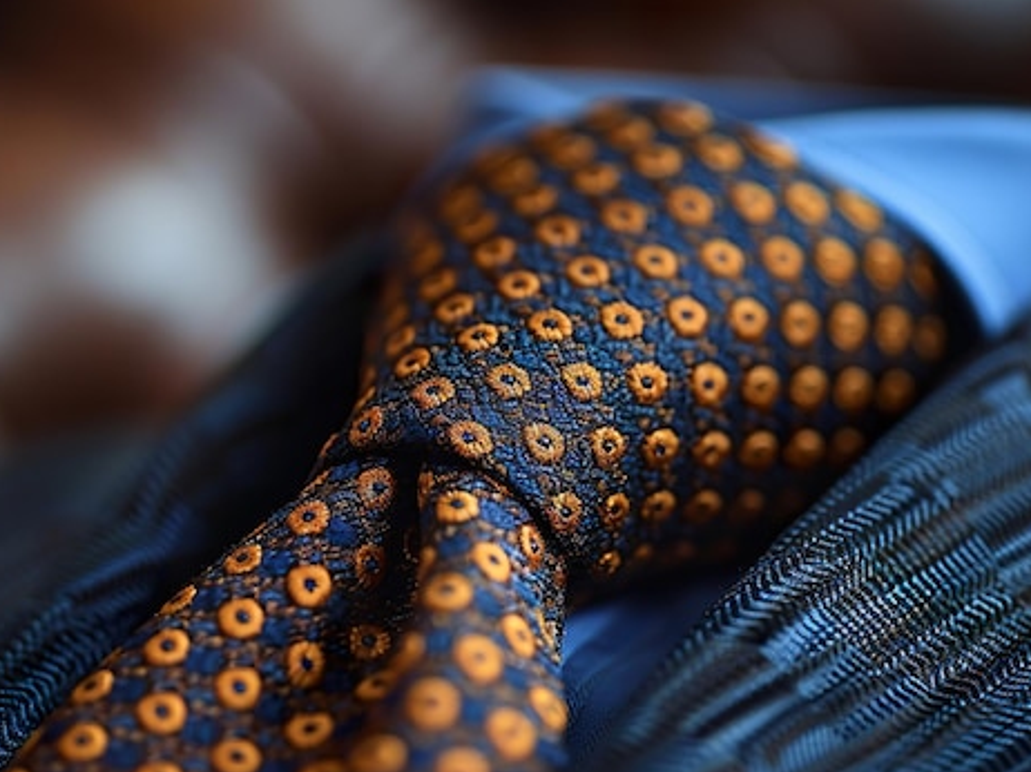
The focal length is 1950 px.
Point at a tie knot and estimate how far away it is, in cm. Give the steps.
Pixel: (648, 331)
Edge pixels: (371, 344), (942, 317)
Size in pixels = sqrt((942 - 371)^2 + (344 - 317)^2) = 572 px
Real size: about 4.2 cm
Depth = focal length * real size / size in pixels = 1950 * 4.2 / 572 = 14.3 cm
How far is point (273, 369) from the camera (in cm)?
15.8
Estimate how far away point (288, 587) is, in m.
0.13
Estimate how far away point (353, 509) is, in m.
0.13
